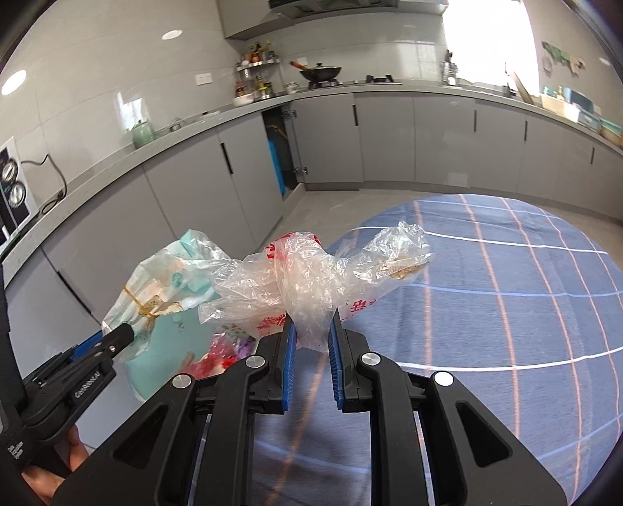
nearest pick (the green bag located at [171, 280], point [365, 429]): Point [365, 429]
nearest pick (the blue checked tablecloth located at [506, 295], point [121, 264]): The blue checked tablecloth located at [506, 295]
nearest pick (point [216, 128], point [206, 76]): Point [216, 128]
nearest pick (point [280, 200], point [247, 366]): Point [247, 366]
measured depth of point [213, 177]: 895 millimeters
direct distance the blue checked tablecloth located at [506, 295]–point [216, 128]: 1057 millimeters
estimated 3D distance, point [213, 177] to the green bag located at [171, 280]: 839 millimeters
